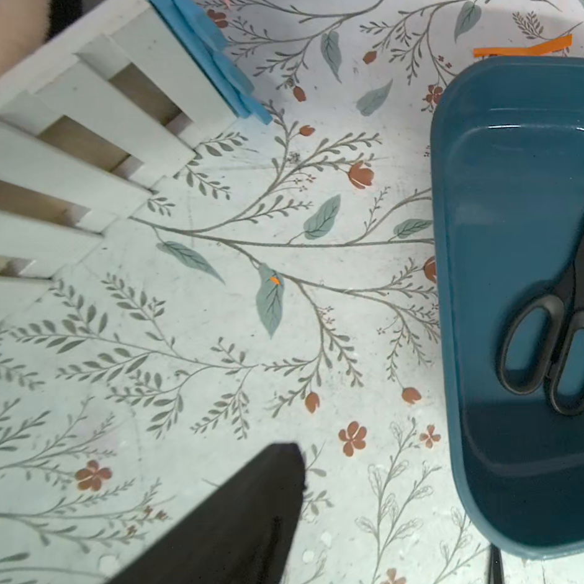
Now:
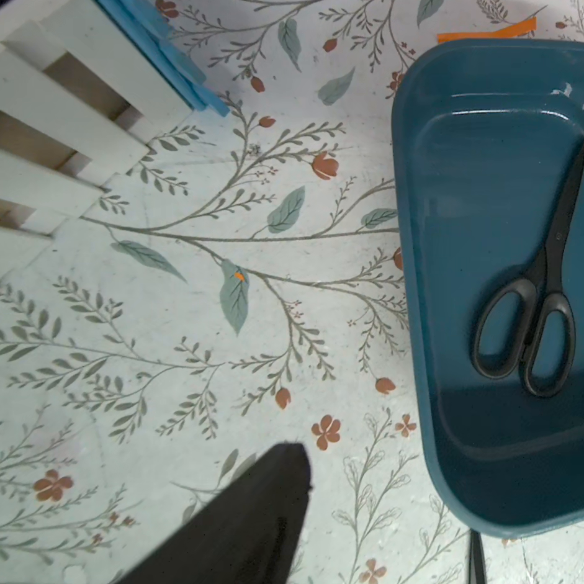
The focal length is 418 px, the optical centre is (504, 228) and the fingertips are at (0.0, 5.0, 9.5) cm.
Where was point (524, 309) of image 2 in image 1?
[551, 325]
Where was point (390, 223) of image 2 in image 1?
[421, 234]
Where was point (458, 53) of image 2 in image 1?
[498, 70]
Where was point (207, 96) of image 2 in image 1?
[252, 104]
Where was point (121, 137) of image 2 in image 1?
[171, 142]
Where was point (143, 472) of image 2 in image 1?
[177, 468]
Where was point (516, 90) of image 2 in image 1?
[551, 106]
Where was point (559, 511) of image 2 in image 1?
[582, 535]
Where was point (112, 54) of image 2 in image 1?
[171, 65]
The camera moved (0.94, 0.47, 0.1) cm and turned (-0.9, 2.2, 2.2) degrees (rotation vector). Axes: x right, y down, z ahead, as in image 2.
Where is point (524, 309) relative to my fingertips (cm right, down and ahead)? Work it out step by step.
In image 1: (551, 325)
Lens distortion: small
Corrected for the turn = (551, 325) rotated by (0.9, -2.2, -2.2) degrees = (538, 316)
Disparity in x = 538 - 524 = 14 px
Pixels from centre = 538 - 504 = 34 px
Depth = (focal length * move right - pixels from centre * move ahead) / disparity = (418 * 0.94 - 34 * 0.1) / 14 = (392.92 - 3.4) / 14 = 389.52 / 14 = 27.8 cm
Right of the camera ~ 1.4 cm
Down from the camera ~ 5.1 cm
Offset = (right, down, depth) - fingertips = (1.4, 5.1, 27.8) - (0.0, 5.0, 9.5) = (1.4, 0.1, 18.3) cm
Between the fingers? no
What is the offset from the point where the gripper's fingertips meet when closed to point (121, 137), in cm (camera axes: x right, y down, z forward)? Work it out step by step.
In image 1: (171, 142)
Lens distortion: small, but non-square pixels can throw off triangulation
Estimated depth ~ 21.9 cm
Right of the camera ~ -20.1 cm
Down from the camera ~ -4.5 cm
Offset = (right, down, depth) - fingertips = (-20.1, -4.5, 21.9) - (0.0, 5.0, 9.5) = (-20.1, -9.5, 12.4) cm
Between the fingers? no
